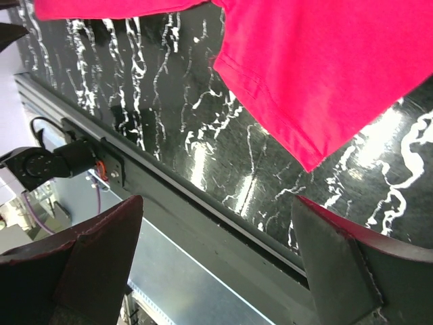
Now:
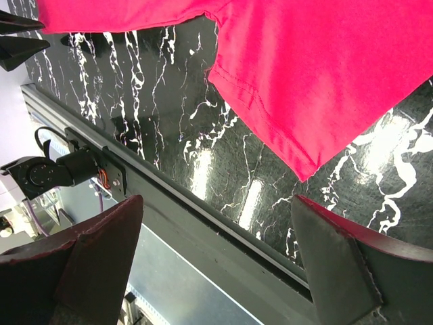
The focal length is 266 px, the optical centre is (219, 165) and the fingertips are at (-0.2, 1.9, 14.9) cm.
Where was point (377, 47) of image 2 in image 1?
[389, 36]
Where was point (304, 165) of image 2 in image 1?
[310, 156]
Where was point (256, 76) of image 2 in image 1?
[263, 64]
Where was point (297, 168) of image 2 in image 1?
[302, 159]
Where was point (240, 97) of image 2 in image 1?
[246, 86]
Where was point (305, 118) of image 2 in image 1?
[312, 107]
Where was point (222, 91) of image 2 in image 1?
[227, 80]
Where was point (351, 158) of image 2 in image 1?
[358, 148]
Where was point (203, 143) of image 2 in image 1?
[206, 133]
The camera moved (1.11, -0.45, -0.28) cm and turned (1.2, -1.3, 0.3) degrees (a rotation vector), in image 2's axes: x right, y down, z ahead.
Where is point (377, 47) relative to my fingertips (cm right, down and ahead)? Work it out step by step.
Same point in image 1: (389, 36)
Lens distortion: small
With the camera's turn undone = (389, 36) rotated by (-1.2, 1.3, -0.3) degrees = (395, 40)
Shift in x = 395 - 377 = 18 px
Pixels from centre = 395 - 219 = 176 px
Depth = (focal length × move right - pixels from centre × move ahead) / shift = (266 × 1.11 - 176 × (-0.28)) / 18 = (295.26 - (-49.28)) / 18 = 344.54 / 18 = 19.1 cm
Right of the camera ≈ 11.5 cm
Down from the camera ≈ -8.6 cm
Offset = (right, down, depth) - fingertips = (11.5, -8.6, 19.1) - (-0.2, 1.9, 14.9) = (11.7, -10.5, 4.2) cm
Is that point where the fingertips would close? no
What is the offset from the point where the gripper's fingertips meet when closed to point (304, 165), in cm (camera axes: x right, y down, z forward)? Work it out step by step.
Same point in image 1: (310, 156)
Lens distortion: small
With the camera's turn undone = (310, 156) rotated by (-1.2, 1.3, -0.3) degrees = (317, 161)
Shift in x = 317 - 304 = 13 px
Pixels from centre = 317 - 219 = 98 px
Depth = (focal length × move right - pixels from centre × move ahead) / shift = (266 × 1.11 - 98 × (-0.28)) / 13 = (295.26 - (-27.44)) / 13 = 322.7 / 13 = 24.8 cm
Right of the camera = (x - centre x) × depth / focal length = (304 - 219) × 24.8 / 266 = 7.9 cm
Down from the camera = (y - centre y) × depth / focal length = (165 - 165) × 24.8 / 266 = 0.0 cm
Offset = (right, down, depth) - fingertips = (7.9, 0.0, 24.8) - (-0.2, 1.9, 14.9) = (8.1, -1.9, 9.9) cm
Is that point where the fingertips would close? no
